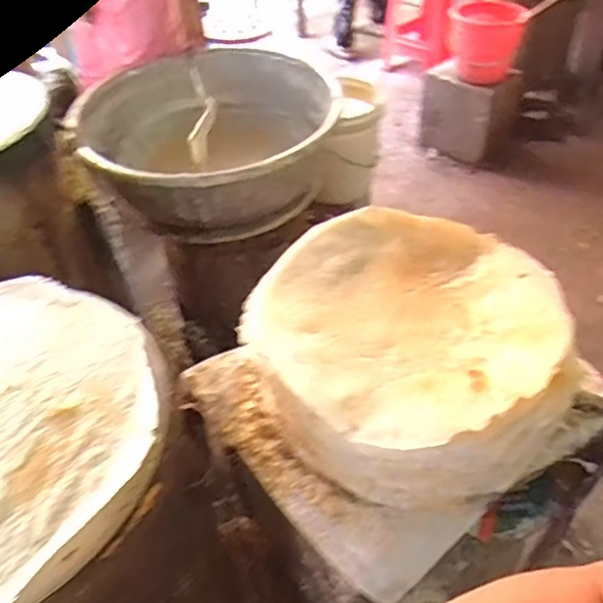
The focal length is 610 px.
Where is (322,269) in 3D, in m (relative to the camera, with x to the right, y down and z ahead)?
(0.027, -0.042, 0.796)

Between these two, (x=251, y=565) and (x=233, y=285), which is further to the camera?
(x=233, y=285)

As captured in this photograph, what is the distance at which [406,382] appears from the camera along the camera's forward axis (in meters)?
0.66

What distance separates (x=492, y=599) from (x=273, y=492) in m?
0.48

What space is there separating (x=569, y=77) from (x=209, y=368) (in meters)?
2.31

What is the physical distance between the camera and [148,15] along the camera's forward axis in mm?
1517

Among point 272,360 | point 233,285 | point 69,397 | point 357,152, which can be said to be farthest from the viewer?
point 357,152

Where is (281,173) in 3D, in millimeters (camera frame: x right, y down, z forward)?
(-38, -242, 1155)

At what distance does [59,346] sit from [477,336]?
0.46m

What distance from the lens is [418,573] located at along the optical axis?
677mm

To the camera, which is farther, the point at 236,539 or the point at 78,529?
the point at 236,539

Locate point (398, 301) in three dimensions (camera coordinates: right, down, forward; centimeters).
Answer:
(12.4, 0.1, 77.6)

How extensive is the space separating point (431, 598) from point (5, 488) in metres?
0.59

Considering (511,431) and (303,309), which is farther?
(303,309)

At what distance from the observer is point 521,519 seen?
0.94 meters

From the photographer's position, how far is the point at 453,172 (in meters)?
2.33

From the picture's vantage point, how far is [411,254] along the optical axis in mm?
819

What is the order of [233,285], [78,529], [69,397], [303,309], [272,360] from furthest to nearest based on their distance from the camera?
[233,285]
[303,309]
[272,360]
[69,397]
[78,529]

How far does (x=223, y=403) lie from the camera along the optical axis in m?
0.85

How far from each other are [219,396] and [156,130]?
843 millimetres

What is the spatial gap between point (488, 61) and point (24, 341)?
2.03m

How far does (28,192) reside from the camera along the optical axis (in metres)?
0.95

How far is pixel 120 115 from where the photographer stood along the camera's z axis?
142.2cm
